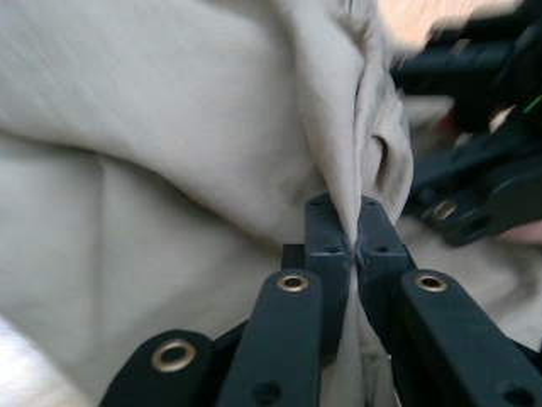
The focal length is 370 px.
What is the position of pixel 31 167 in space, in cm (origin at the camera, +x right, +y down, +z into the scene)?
(-9.2, -1.4, 15.0)

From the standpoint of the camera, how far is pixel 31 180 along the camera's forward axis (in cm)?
14.7

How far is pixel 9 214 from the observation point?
135 mm

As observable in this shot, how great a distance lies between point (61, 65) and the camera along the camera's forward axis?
140 millimetres

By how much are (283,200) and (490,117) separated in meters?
0.10

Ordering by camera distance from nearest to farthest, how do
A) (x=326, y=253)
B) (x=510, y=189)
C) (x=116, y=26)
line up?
(x=326, y=253) → (x=510, y=189) → (x=116, y=26)

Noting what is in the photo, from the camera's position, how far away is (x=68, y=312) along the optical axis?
0.394 ft

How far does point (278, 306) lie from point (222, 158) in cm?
8.2

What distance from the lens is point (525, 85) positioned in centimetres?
12.2

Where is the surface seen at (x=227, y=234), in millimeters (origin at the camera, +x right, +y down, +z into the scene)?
(-17, 13, 155)

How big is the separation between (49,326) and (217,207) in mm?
62

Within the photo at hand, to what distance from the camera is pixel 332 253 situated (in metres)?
0.08

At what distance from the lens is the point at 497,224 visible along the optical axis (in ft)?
0.38

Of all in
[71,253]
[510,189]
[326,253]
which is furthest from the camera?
[71,253]

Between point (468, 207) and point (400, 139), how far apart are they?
3.1cm

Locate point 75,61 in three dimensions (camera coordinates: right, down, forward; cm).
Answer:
(-7.2, -5.2, 14.1)

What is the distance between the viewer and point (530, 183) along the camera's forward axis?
105 millimetres

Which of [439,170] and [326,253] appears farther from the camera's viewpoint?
[439,170]

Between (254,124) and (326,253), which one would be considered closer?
(326,253)

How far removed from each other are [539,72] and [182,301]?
0.483 ft

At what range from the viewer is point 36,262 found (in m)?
0.13

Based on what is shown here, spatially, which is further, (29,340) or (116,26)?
(116,26)
